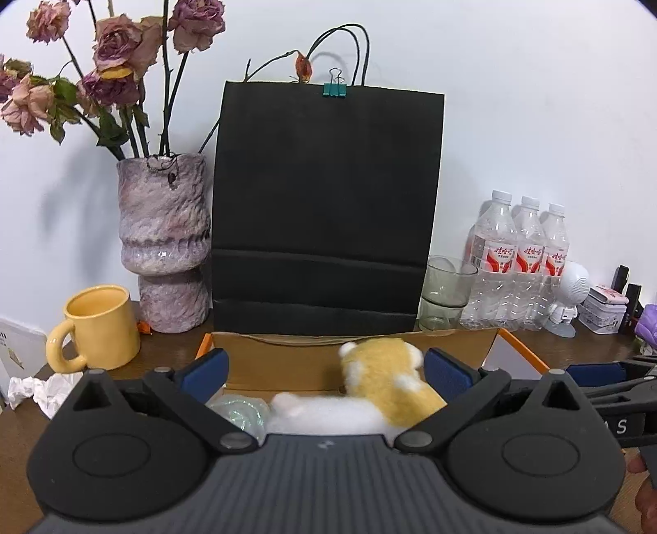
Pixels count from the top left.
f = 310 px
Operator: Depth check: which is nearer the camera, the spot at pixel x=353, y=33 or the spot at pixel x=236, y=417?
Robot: It's the spot at pixel x=236, y=417.
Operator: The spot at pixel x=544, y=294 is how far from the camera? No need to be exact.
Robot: 44 cm.
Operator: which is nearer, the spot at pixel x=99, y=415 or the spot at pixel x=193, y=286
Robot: The spot at pixel x=99, y=415 is closer to the camera.
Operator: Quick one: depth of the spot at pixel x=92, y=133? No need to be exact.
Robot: 38 cm, roughly.
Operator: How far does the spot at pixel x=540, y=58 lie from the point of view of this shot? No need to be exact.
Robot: Estimated at 33 cm.
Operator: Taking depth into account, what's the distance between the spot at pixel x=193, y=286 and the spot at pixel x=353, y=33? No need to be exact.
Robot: About 43 cm.
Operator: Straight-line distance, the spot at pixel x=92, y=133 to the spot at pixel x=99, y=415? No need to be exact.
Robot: Somewhere around 57 cm.
